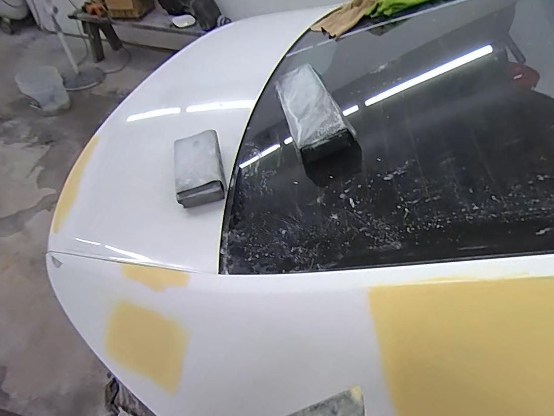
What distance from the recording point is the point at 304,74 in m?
0.641

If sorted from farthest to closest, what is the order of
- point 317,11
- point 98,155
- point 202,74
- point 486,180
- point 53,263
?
point 317,11 > point 202,74 > point 98,155 > point 53,263 > point 486,180

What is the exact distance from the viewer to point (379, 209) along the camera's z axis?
40.1 cm

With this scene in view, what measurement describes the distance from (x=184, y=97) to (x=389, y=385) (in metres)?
1.266

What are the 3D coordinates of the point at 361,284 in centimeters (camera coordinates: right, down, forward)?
(9.0, 8.2, 35.7)

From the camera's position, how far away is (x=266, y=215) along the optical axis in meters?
0.479

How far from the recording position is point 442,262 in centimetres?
33.2

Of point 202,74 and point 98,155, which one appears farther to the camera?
point 202,74

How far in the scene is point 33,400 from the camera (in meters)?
1.444

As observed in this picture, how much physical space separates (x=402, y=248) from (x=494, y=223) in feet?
0.298

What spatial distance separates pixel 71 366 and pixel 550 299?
1.825 m

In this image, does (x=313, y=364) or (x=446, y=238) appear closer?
(x=446, y=238)

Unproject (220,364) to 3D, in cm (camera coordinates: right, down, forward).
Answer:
(-7.6, 21.0, 44.9)

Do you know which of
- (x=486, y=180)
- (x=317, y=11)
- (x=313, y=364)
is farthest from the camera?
(x=317, y=11)

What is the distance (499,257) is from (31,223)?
2.382 m

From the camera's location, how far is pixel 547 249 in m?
0.302

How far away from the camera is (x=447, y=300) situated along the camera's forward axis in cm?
31.7

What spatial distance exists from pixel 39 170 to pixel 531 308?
2.908 m

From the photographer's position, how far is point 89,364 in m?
1.535

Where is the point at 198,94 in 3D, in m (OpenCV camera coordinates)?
(-0.330, -0.475, 1.402)

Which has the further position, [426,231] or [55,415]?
[55,415]

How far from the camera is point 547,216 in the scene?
31.8cm
